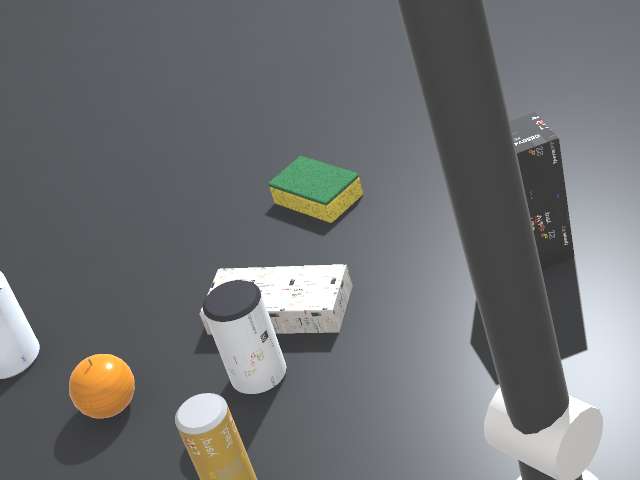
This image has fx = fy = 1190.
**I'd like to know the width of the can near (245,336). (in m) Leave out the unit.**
0.06

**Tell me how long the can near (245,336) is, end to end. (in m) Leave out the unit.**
0.13

